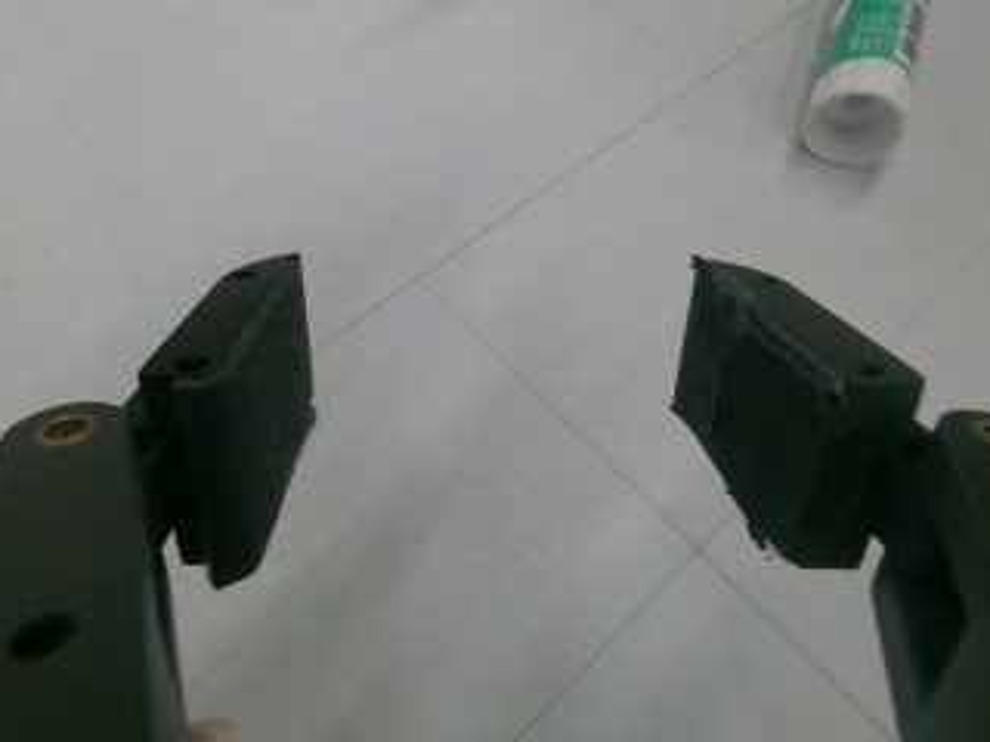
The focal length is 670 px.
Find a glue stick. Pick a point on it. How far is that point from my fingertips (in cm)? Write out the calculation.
Where the fingertips would meet: pixel (481, 342), depth: about 10.8 cm
Glue stick: pixel (867, 72), depth: about 17.7 cm
Ahead = object depth - fingertip depth = 17.7 - 10.8 = 6.9 cm
Right of the fingertips: about 10.6 cm
Down from the fingertips: about -7.5 cm
Total distance = sqrt(ahead^2 + right^2 + down^2) = sqrt(6.9^2 + 10.6^2 + (-7.5)^2) = 14.7 cm
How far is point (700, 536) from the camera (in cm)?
14.5
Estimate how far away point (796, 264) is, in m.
0.18
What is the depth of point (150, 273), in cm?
17.3
